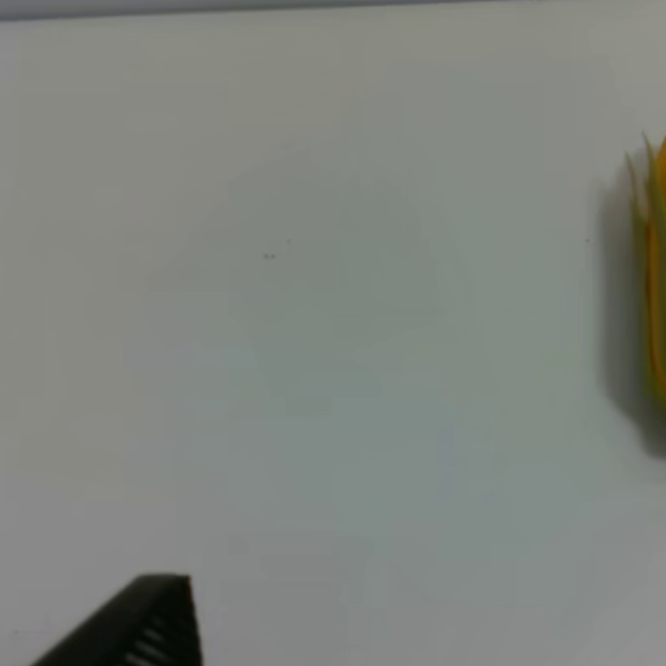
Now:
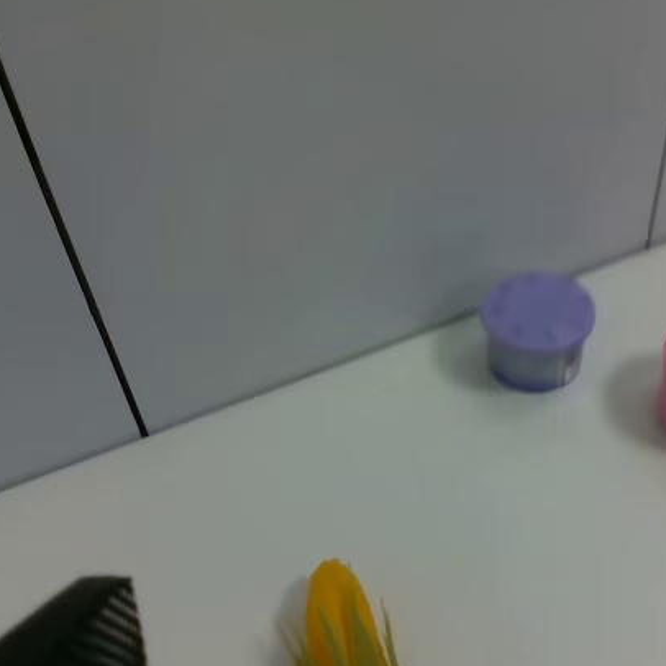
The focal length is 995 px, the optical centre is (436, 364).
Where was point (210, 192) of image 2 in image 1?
out of view
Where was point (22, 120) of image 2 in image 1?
out of view
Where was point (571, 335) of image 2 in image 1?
out of view
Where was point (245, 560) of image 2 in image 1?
[605, 111]
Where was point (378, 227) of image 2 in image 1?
out of view
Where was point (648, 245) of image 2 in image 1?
out of view
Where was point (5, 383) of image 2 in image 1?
out of view
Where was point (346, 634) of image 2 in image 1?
out of view
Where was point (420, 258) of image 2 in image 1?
out of view
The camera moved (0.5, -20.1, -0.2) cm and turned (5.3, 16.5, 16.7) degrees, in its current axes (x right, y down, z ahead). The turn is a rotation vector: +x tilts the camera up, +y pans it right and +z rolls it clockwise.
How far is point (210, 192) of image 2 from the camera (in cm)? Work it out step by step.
In image 1: out of view, so can't triangulate
Depth by eye ≈ 54.3 cm
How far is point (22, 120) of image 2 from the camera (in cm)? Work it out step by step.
In image 1: out of view, so can't triangulate
Depth by eye ≈ 46.6 cm
